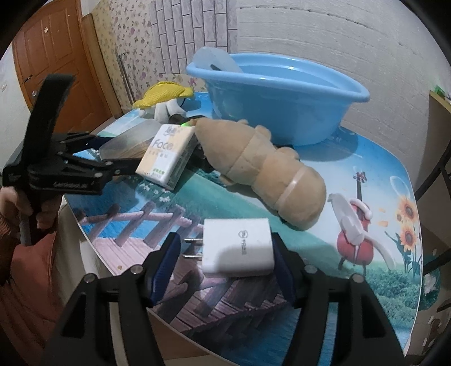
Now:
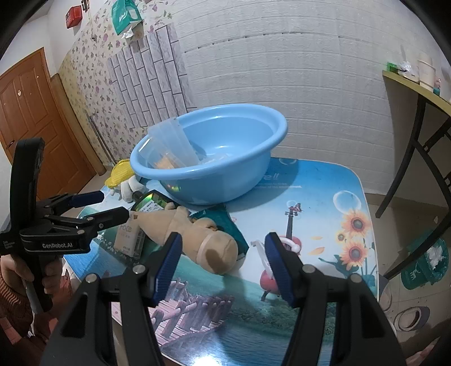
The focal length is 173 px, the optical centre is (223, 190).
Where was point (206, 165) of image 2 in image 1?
[312, 84]
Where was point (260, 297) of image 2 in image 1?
[337, 264]
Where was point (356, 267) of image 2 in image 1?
[410, 251]
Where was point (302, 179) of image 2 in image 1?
[363, 151]
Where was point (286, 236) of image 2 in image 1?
[357, 200]
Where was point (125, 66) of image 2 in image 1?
[169, 10]
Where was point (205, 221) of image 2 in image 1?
[291, 151]
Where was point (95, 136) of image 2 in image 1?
[119, 77]
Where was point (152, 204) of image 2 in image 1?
hidden
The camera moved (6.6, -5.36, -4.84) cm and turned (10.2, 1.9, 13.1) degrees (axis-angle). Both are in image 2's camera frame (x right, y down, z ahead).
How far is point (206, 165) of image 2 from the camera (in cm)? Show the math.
Match in image 1: (312, 84)
Lens distortion: too large to triangulate
Depth ~ 17.1 cm
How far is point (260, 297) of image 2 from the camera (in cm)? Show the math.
Match in image 1: (337, 264)
Lens distortion: too large to triangulate
Depth ~ 15.2 cm
